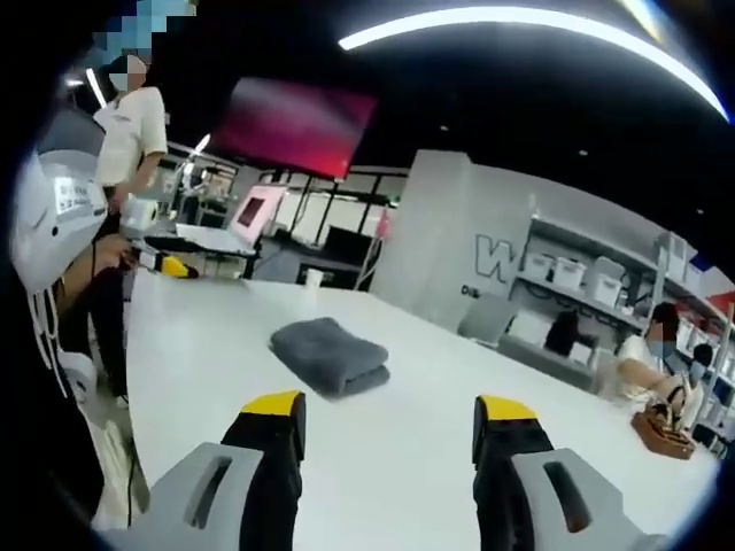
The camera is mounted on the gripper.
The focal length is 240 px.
**Compute the depth of the spot at pixel <403, 273> in camera coordinates. Answer in inches.**
126.0 inches.

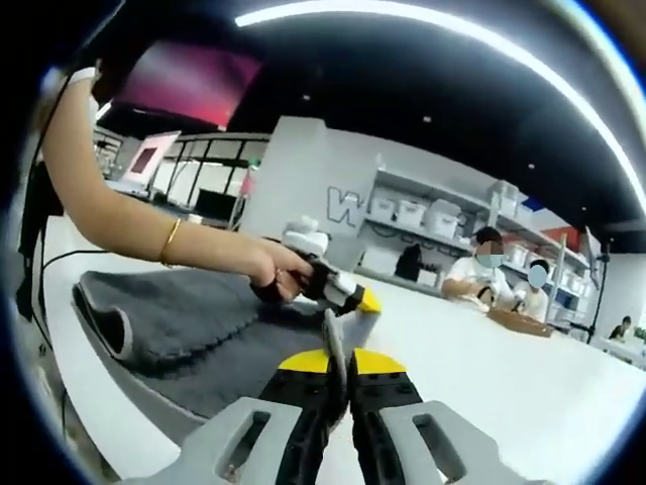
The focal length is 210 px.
**Compute the depth of the spot at pixel <327, 287> in camera coordinates. Answer in inches.**
12.8 inches.

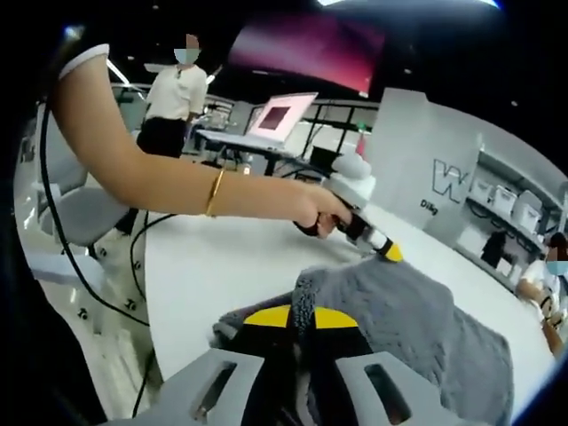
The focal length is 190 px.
**Compute the depth of the spot at pixel <159, 283> in camera coordinates. Answer in inches.**
5.3 inches.

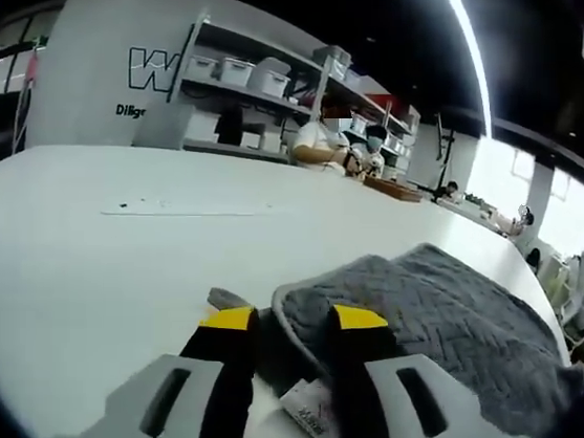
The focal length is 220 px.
**Compute the depth of the spot at pixel <245, 283> in camera coordinates. Answer in inches.**
6.6 inches.

